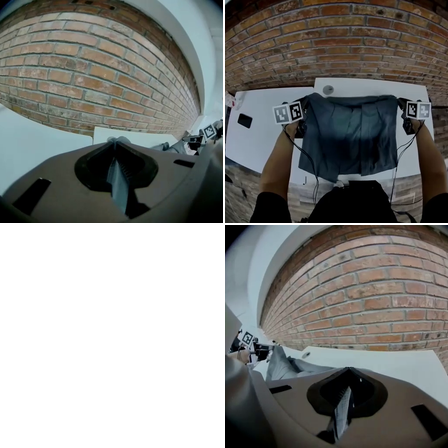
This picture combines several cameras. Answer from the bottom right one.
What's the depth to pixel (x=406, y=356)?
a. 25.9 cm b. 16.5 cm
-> b. 16.5 cm
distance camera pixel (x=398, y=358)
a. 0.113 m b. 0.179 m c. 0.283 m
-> b. 0.179 m
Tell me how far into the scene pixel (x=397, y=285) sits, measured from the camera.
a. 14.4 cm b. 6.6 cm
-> a. 14.4 cm
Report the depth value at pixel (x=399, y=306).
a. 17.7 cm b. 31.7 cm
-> a. 17.7 cm
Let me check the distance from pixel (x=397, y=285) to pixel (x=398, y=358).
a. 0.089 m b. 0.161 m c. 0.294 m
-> c. 0.294 m
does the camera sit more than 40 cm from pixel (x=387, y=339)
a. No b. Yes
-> a. No
